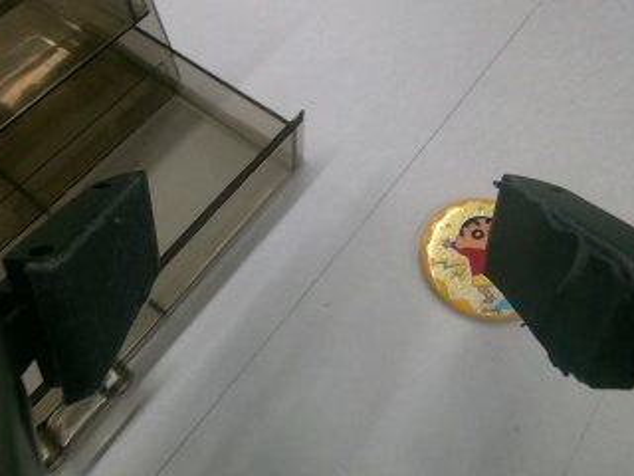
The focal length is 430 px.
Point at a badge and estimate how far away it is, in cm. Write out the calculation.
Location: (456, 260)
Opposite edges: (452, 203), (473, 316)
Size in the image = sqrt((473 - 452)^2 + (316 - 203)^2) = 115 px
Actual size ≈ 4.0 cm
Distance = focal length * actual size / size in the image = 430 * 4.0 / 115 = 15.0 cm
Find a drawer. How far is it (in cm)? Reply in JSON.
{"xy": [161, 189], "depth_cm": 16.7}
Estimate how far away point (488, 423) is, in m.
0.127
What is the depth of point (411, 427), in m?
0.128
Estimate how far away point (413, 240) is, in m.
0.153
